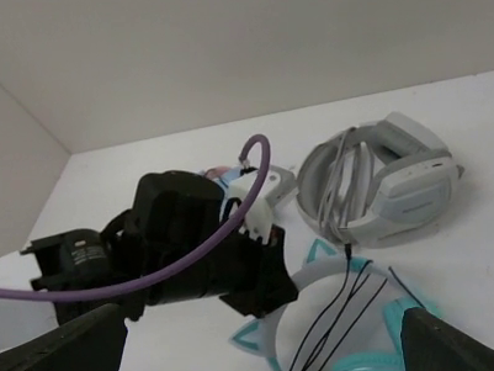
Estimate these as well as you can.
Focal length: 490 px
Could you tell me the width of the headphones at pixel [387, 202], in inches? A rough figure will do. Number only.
8
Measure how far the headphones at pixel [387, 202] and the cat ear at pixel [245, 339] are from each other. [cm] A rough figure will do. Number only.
23
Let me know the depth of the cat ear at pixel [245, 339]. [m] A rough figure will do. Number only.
0.57
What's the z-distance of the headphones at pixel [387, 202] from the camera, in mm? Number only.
581
